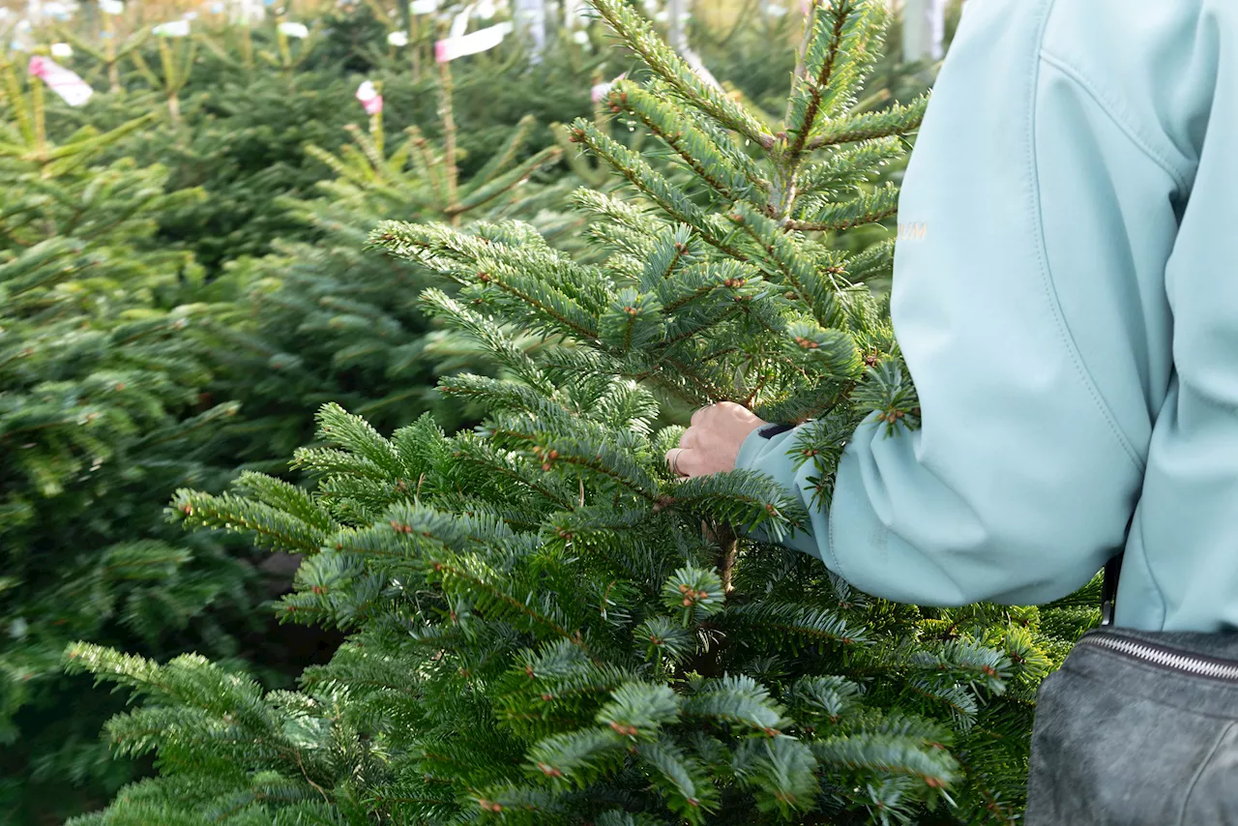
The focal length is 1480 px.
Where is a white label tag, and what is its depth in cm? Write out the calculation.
Position in the image: (471, 43)
Edges: (434, 54), (511, 29)
Size in the image = sqrt((511 - 434)^2 + (54 - 29)^2) = 81 px
True size ≈ 13.0 cm
Distance = focal length * true size / size in the image = 1480 * 13.0 / 81 = 237.5 cm
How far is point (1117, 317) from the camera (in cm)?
112.1
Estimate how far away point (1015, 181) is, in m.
1.118
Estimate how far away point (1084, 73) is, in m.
1.091
